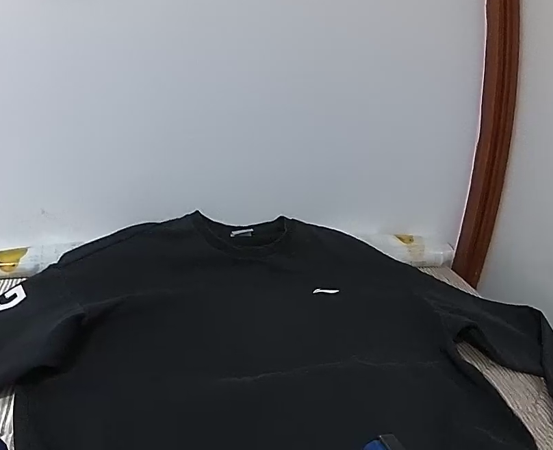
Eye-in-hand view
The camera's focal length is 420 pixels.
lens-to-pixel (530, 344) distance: 56.5 cm
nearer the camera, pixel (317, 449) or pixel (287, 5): pixel (317, 449)
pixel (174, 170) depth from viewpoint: 70.1 cm
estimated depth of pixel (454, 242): 90.4 cm
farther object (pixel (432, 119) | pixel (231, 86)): pixel (432, 119)
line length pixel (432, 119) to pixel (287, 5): 34.9 cm
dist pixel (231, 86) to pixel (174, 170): 17.3 cm
